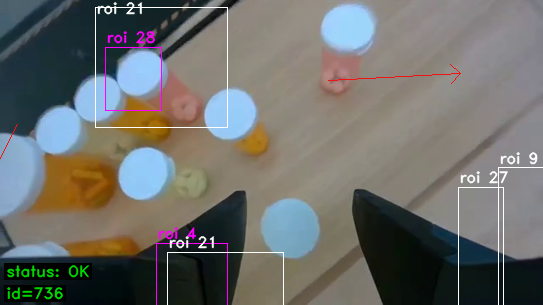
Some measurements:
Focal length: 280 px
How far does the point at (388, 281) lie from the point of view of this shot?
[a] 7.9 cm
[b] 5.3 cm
a
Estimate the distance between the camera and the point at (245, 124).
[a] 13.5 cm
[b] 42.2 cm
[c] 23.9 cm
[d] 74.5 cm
a
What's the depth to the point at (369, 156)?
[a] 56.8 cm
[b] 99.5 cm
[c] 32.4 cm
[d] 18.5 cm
d
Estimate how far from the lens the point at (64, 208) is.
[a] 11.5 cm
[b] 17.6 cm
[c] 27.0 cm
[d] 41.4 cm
b
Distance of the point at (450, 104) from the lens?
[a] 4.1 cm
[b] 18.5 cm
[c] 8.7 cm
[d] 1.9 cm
b
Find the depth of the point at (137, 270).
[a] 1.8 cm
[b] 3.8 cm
b
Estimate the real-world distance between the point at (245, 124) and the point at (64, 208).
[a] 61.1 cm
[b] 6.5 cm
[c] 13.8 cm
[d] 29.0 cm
c
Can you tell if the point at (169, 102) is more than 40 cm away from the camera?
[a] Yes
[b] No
b
